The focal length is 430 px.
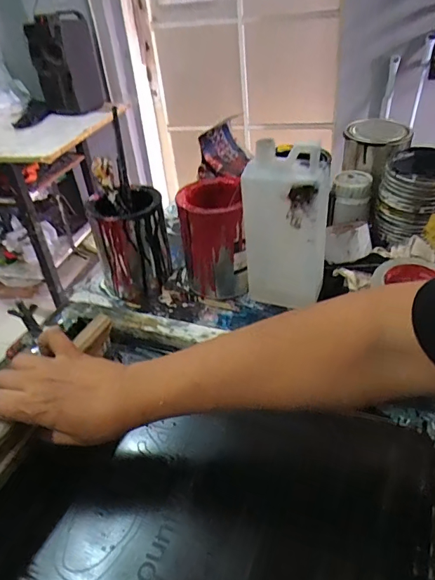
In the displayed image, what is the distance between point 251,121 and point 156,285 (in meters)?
1.724

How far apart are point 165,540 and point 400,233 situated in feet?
1.744

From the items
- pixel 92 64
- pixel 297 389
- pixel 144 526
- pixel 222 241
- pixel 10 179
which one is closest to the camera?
pixel 297 389

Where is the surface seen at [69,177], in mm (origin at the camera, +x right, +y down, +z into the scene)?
(-778, -593, 2277)

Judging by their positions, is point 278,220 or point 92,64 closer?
point 278,220

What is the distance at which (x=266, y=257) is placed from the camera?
572 mm

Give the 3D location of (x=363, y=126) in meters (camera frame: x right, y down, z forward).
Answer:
(0.241, -0.271, 0.715)

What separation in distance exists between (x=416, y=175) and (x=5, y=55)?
203.0 centimetres

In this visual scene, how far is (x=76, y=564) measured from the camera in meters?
0.368

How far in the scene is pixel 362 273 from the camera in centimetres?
60.3

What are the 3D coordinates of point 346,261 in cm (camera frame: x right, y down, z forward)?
(18.9, -4.2, 63.3)

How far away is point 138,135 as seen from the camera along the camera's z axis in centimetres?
213.8

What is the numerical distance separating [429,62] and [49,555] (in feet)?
6.596

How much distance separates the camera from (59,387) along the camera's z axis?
0.386 meters

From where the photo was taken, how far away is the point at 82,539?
0.383 meters

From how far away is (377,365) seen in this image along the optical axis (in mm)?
312

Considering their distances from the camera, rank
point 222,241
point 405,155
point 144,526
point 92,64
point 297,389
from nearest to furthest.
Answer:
point 297,389
point 144,526
point 222,241
point 405,155
point 92,64

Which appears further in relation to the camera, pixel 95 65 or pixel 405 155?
pixel 95 65

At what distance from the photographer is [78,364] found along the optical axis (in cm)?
41.5

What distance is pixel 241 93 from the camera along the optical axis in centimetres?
203.8

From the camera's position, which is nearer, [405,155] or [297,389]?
[297,389]

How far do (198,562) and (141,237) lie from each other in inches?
15.98

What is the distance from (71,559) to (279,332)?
0.265 metres
